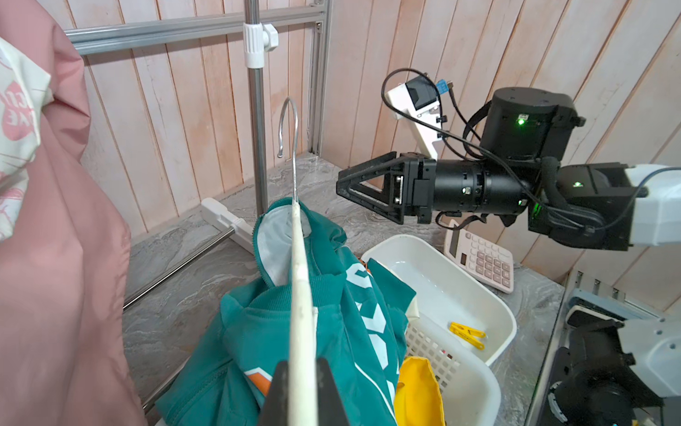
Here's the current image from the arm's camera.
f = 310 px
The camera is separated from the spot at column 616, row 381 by 0.422 m.
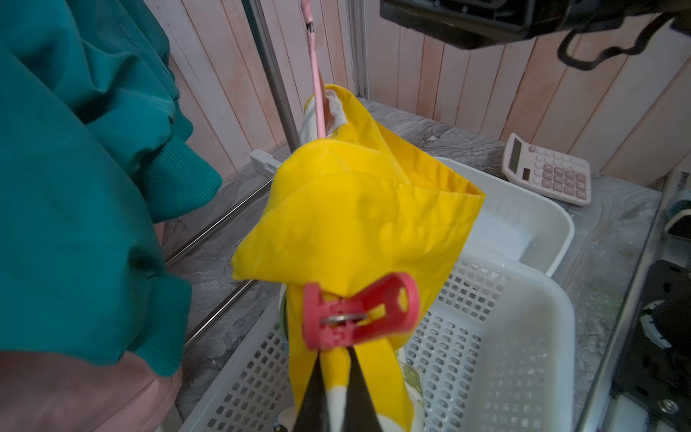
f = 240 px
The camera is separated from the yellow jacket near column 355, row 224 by 0.092 m.
